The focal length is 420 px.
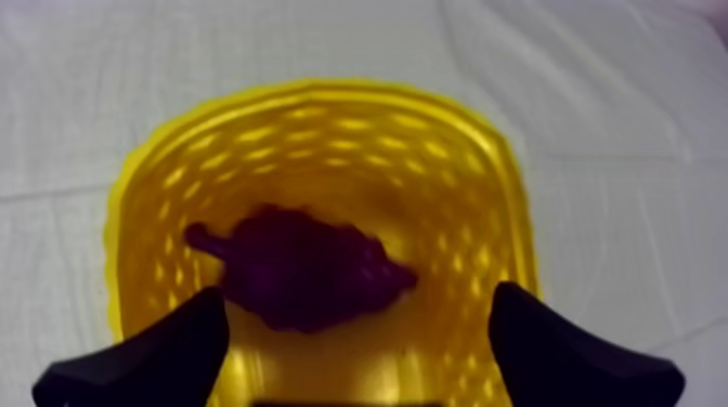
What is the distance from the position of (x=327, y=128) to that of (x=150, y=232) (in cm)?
10.1

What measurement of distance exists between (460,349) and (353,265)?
79mm

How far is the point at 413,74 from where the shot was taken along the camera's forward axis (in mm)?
300

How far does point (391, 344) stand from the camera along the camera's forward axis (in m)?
0.257

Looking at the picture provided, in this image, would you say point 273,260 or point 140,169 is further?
point 273,260

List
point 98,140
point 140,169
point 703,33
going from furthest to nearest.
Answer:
point 703,33, point 98,140, point 140,169

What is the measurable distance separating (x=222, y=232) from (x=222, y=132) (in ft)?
0.270

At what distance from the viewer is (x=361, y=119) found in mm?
204

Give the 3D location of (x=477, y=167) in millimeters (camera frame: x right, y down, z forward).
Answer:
(51, -19, 206)

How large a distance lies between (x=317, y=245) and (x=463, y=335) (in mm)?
97

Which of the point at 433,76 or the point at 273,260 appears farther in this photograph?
the point at 433,76

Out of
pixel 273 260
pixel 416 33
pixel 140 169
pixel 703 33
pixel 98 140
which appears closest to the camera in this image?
pixel 140 169

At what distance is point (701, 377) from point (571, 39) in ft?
1.156

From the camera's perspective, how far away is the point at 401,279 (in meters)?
0.249

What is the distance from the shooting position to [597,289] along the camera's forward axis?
292 millimetres

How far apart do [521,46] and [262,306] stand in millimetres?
286

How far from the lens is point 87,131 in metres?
0.249

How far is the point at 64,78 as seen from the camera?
252 millimetres

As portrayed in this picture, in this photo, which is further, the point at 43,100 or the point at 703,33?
the point at 703,33

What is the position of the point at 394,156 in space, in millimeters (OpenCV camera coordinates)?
(11, -27, 235)

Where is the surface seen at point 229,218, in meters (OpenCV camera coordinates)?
(-0.088, 0.008, 0.244)

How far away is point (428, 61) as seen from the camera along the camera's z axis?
1.001 ft

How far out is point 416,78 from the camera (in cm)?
30.0
